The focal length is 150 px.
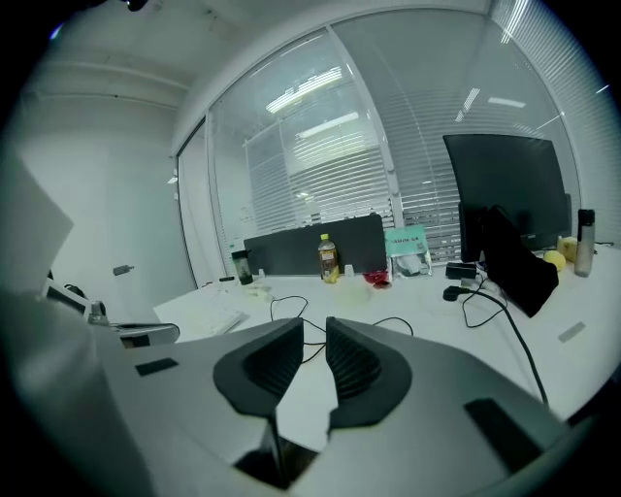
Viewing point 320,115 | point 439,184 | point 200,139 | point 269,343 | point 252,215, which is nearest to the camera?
point 269,343

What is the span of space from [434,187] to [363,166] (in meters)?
0.31

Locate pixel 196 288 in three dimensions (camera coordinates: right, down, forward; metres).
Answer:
(-1.495, 0.525, 1.554)

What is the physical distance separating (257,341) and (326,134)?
2.721 ft

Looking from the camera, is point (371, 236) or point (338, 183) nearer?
point (371, 236)

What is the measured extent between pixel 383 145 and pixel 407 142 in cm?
10.5

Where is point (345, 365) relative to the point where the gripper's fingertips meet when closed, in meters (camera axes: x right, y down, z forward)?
(0.028, 0.024, -0.027)

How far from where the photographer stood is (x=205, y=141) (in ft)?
3.16

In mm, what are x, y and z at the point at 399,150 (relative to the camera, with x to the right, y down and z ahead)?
(358, -403, 494)

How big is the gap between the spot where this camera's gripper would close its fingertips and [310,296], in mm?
431

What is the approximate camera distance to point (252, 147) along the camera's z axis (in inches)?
33.12

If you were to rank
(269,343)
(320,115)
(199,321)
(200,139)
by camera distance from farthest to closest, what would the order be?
(200,139)
(320,115)
(199,321)
(269,343)

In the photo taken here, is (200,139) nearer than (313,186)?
No

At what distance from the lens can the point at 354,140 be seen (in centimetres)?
56.8

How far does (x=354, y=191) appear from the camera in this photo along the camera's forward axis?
0.61m

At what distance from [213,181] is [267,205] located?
65.8 cm

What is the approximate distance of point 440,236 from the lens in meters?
0.48

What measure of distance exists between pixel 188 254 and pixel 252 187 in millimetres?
1427

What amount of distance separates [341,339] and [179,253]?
2105 millimetres

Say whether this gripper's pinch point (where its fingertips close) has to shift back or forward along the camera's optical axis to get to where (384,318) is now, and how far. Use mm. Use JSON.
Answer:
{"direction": "forward", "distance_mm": 208}

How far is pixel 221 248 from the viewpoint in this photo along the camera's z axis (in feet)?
3.56

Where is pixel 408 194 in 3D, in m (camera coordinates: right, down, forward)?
(0.387, -0.215, 0.513)

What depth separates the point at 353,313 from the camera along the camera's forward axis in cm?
37.1

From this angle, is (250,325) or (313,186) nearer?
(250,325)

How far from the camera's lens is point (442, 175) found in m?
0.44

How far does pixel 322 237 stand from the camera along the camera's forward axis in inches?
23.60

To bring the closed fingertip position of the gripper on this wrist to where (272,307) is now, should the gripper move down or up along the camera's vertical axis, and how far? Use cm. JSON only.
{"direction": "down", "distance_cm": 15.5}
